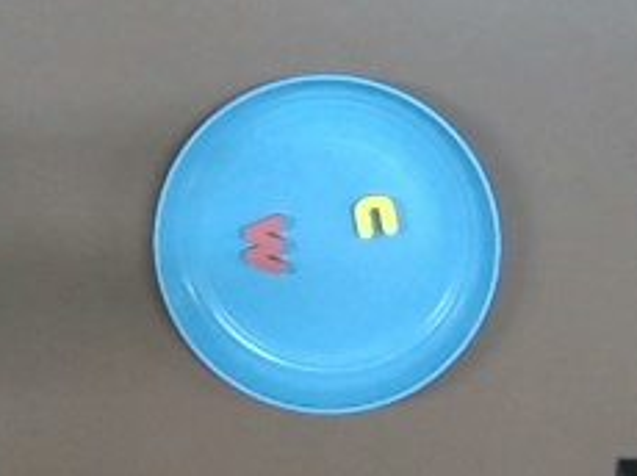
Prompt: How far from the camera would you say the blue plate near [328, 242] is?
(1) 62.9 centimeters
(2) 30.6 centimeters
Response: 1

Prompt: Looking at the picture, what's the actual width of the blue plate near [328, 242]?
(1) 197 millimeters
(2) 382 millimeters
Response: 1

